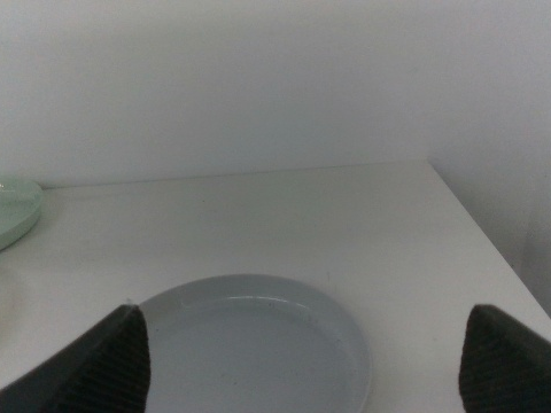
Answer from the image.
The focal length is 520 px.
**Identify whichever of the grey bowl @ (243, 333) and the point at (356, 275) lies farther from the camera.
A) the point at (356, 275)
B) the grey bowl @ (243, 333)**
A)

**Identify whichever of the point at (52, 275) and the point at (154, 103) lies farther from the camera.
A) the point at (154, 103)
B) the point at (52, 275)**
A)

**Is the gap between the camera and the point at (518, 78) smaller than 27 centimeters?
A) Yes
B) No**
B)

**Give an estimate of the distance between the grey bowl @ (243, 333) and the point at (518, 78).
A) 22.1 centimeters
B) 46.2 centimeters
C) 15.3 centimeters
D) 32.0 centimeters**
B)

